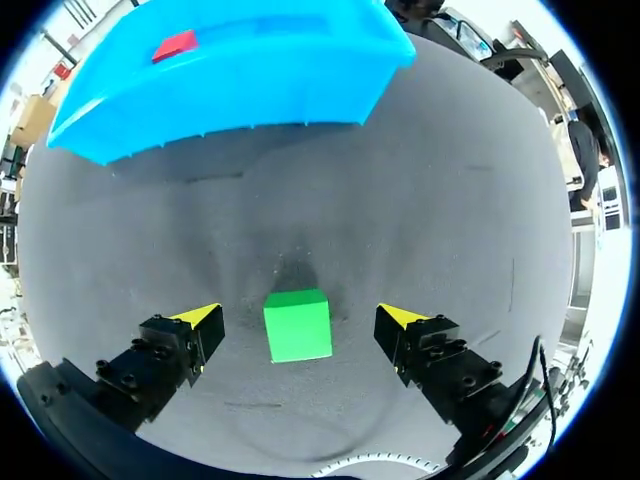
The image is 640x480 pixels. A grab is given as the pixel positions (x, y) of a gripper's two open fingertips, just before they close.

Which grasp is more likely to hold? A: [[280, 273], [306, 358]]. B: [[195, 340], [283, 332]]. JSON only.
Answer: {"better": "A", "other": "finger_hits_object"}

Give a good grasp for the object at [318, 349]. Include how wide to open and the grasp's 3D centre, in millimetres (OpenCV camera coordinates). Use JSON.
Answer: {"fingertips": [[252, 322], [344, 311]], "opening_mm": 51, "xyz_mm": [-5, 45, 107]}

